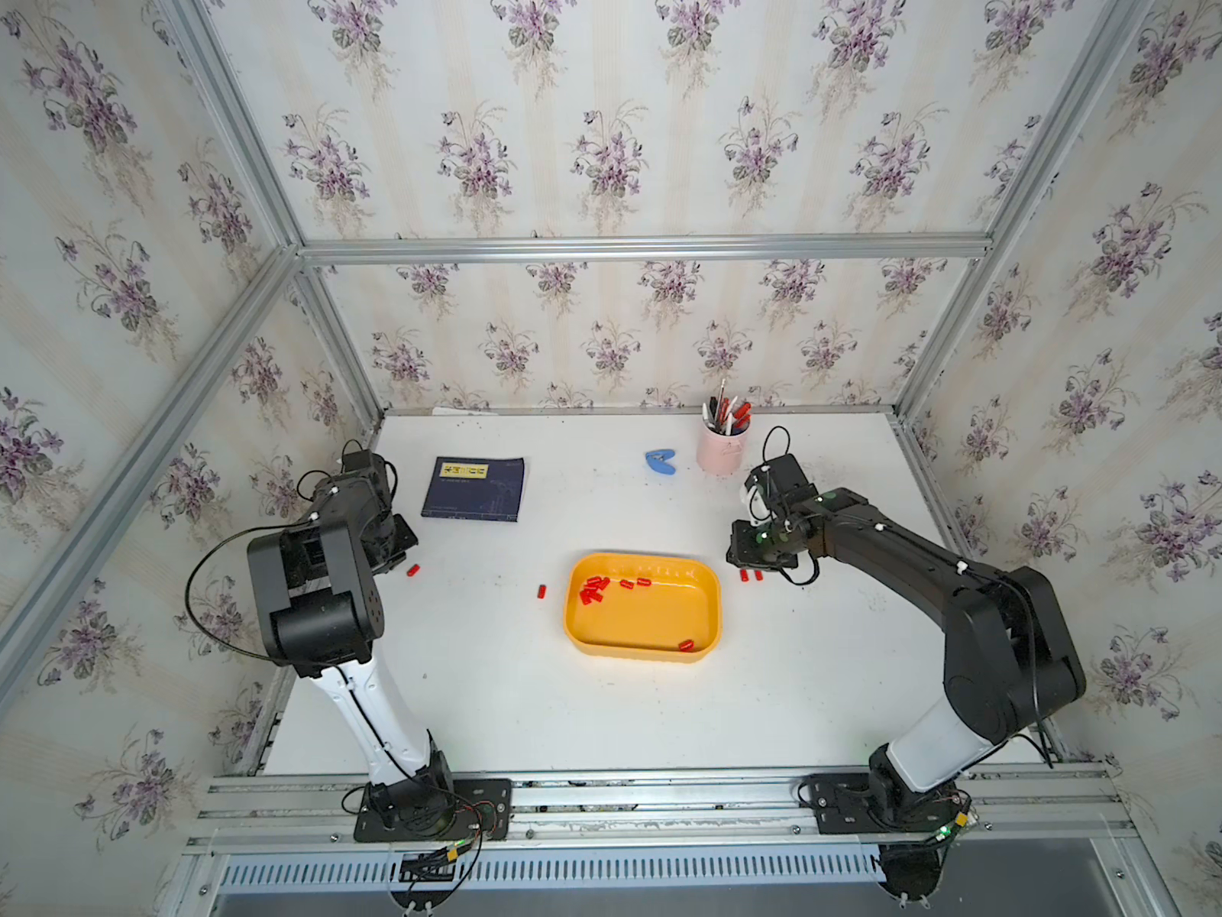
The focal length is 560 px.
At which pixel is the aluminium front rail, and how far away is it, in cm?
(1013, 806), 75.8 cm
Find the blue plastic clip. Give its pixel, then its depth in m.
(657, 458), 1.128 m
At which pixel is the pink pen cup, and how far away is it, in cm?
(718, 455), 107.7 cm
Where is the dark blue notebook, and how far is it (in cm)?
(458, 485), 107.8 cm
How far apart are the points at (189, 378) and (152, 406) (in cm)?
5.5
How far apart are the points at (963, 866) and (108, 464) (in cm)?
113.9
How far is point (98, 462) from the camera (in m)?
0.627
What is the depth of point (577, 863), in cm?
71.3
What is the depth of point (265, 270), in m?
0.884
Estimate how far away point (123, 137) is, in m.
0.646
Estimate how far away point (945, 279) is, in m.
1.030
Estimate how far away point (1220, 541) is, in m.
0.659
